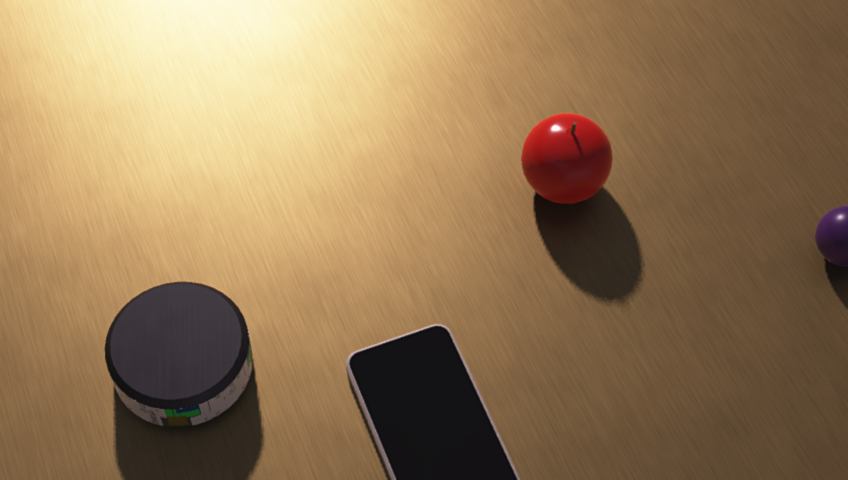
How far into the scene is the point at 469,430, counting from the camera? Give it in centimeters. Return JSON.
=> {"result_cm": 72.7}
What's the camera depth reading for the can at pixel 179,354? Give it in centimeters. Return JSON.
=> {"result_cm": 71.7}
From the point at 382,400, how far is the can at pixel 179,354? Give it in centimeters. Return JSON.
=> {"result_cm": 12.4}
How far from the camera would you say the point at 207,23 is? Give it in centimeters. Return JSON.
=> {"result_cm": 90.2}
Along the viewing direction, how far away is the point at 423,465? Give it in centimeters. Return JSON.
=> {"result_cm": 71.4}
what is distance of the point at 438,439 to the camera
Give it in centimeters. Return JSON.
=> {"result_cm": 72.3}
